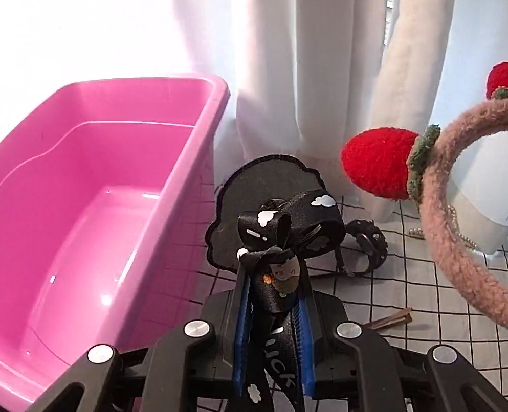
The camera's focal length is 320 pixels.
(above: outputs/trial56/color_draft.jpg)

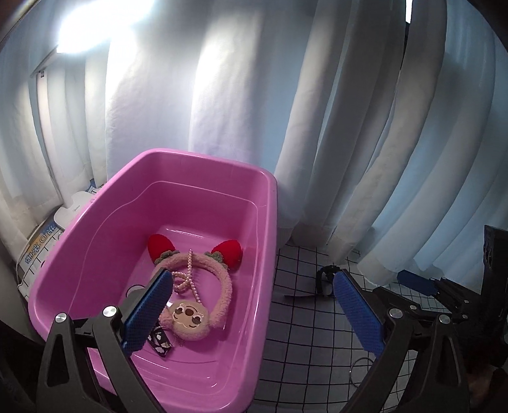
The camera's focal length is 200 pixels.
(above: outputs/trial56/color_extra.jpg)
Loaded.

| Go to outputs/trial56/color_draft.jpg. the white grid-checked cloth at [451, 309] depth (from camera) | 32.8 centimeters. |
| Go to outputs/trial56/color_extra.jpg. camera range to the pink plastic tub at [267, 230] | 23.6 centimeters. |
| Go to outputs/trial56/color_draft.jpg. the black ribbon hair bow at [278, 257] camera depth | 10.2 centimeters. |
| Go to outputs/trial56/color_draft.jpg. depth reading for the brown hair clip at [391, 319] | 32.3 centimeters. |
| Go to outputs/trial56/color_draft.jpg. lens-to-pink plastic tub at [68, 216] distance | 39.4 centimeters. |
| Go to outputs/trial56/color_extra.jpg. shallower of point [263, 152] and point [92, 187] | Point [263, 152]. |
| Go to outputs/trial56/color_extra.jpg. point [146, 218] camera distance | 35.9 centimeters. |
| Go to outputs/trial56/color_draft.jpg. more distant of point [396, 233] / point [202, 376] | Point [396, 233]. |
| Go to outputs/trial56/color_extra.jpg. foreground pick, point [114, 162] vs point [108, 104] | Point [108, 104]. |
